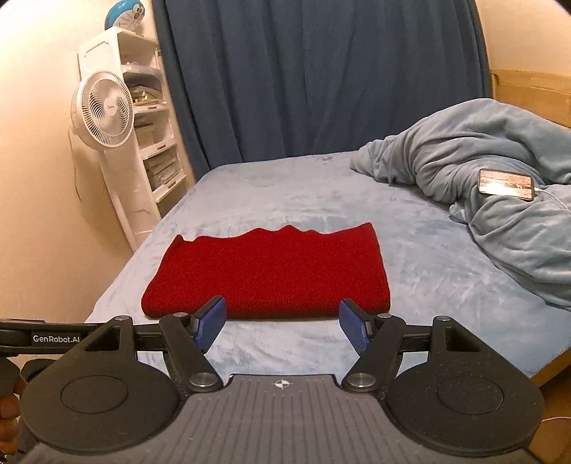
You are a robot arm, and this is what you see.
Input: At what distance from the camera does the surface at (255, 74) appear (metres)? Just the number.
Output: 1.300
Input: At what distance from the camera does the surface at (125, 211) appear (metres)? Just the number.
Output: 1.215
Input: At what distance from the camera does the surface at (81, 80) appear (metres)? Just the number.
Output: 0.879
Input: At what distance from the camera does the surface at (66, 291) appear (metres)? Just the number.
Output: 0.829
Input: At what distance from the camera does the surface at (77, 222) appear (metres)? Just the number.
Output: 0.938
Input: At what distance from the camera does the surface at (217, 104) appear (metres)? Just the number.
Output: 1.386
